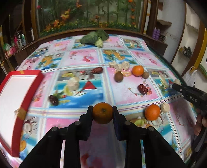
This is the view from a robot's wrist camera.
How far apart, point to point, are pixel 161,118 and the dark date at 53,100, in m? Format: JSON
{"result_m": 0.240}
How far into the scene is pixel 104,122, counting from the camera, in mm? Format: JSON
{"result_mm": 107}
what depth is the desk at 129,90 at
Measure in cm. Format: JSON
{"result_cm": 18.4}
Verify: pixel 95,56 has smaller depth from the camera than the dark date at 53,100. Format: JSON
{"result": false}
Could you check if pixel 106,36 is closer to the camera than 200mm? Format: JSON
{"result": false}
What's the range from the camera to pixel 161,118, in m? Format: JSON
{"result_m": 0.135}
